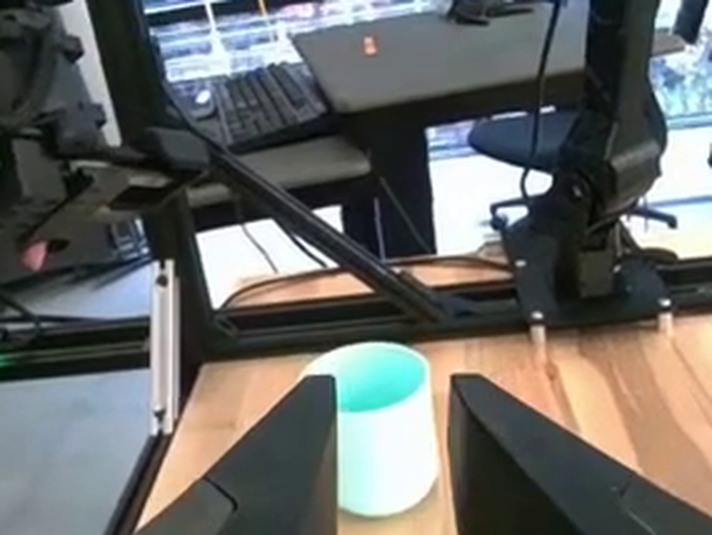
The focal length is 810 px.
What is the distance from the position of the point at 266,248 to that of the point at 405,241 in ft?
0.668

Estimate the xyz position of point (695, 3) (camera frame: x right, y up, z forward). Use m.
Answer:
(1.385, 1.077, 3.357)

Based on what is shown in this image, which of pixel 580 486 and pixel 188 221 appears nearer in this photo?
pixel 580 486

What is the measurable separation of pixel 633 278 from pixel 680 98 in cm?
317.0

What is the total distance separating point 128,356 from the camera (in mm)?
787

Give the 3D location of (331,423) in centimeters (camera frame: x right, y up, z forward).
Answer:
(-0.3, -1.7, 9.0)

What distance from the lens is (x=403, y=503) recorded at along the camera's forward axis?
0.540 meters

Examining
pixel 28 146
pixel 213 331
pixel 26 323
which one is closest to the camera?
pixel 28 146

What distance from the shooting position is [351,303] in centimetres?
79.4

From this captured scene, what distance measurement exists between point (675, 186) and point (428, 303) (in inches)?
110.37

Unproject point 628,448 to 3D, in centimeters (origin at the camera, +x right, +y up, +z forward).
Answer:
(19.0, -12.7, 57.4)

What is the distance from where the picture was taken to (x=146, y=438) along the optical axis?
673 millimetres

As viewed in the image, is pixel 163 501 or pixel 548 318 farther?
pixel 548 318

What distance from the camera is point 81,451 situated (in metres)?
2.261

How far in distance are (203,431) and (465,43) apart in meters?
0.808

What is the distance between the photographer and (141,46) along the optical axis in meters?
0.656

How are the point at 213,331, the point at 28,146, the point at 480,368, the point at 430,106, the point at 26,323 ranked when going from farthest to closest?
the point at 430,106 → the point at 26,323 → the point at 213,331 → the point at 480,368 → the point at 28,146

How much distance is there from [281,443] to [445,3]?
1516 mm

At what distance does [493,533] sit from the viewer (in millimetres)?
86

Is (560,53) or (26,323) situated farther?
(560,53)

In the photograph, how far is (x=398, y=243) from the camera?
3.646 ft

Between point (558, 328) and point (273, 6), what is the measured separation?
3084 mm

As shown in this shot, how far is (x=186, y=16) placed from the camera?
139.76 inches
